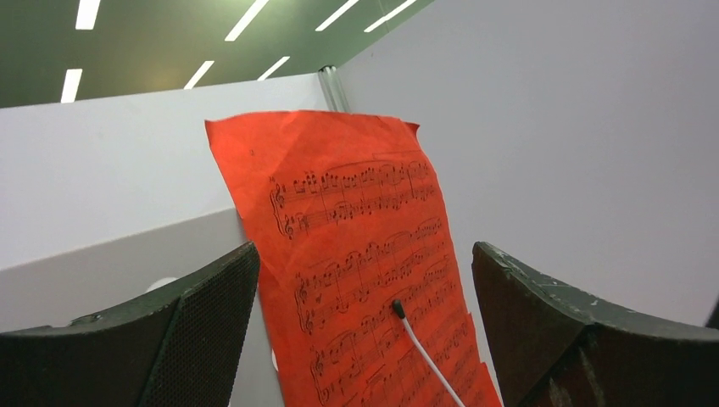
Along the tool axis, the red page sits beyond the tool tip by 6.7 cm.
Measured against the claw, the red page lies left.
